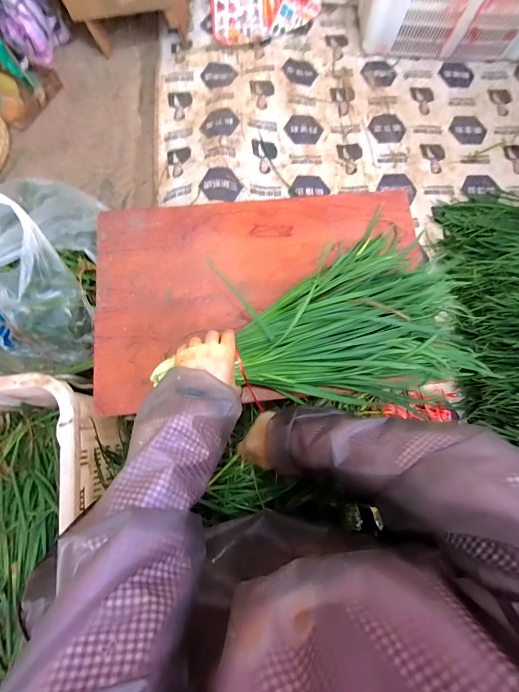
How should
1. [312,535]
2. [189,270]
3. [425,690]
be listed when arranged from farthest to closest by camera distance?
[189,270] → [312,535] → [425,690]

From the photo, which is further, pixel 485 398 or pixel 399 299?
pixel 485 398

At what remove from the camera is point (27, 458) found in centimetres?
69.9

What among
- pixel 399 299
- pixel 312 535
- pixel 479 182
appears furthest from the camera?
pixel 479 182

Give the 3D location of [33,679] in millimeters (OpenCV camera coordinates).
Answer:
(-144, 212, 204)

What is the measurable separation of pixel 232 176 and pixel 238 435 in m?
0.734

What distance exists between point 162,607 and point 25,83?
1409 mm

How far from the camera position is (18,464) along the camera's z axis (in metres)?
0.692

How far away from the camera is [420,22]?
0.969m

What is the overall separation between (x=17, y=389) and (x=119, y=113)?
3.256 ft

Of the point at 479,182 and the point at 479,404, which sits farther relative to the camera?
the point at 479,182

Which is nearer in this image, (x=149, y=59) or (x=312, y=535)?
(x=312, y=535)

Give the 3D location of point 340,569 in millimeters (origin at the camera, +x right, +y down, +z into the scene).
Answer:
(70, 191, 276)

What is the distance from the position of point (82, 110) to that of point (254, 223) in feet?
3.037

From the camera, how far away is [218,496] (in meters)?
0.587

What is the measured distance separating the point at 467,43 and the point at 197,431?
141.4cm

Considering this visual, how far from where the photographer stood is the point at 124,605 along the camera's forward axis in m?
0.257

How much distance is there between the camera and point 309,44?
107.2 cm

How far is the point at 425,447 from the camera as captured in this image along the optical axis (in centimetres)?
36.1

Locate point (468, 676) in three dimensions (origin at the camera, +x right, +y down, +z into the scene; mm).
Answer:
(120, 190, 185)

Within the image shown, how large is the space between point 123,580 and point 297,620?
0.145 metres

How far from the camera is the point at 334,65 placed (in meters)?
1.060

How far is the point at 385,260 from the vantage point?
0.532 metres
